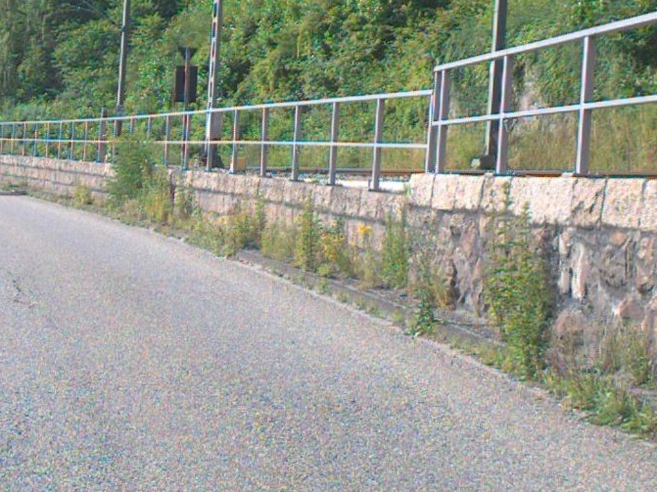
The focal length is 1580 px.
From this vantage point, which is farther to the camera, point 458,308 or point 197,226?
point 197,226

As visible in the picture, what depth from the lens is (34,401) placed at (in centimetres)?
955

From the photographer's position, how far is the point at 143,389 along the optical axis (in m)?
9.96

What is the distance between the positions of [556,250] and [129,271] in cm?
766

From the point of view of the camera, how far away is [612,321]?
1063 cm

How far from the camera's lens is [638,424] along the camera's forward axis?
914cm

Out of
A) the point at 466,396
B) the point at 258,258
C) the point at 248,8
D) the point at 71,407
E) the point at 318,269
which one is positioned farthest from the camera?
the point at 248,8

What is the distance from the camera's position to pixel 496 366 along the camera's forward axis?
11423 mm

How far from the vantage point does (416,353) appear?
1199 centimetres

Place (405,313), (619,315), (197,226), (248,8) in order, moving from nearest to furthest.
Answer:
(619,315) < (405,313) < (197,226) < (248,8)

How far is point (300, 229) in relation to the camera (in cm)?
1828

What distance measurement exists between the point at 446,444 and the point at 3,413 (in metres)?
2.53

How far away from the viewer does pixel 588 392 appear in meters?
9.85

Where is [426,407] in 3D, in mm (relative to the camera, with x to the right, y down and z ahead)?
(575, 918, 9717)

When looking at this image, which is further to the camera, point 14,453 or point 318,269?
point 318,269

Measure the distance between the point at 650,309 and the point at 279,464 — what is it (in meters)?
3.45

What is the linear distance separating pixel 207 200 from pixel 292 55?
28.2 metres

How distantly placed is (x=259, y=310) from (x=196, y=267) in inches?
189

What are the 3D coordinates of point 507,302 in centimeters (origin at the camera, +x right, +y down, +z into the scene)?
(132, 40, 1216)

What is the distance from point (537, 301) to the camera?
35.9 feet

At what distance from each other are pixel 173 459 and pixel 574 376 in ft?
10.3

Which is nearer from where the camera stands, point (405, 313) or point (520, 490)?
point (520, 490)

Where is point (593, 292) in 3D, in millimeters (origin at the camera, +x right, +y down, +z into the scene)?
(1840, 304, 11464)
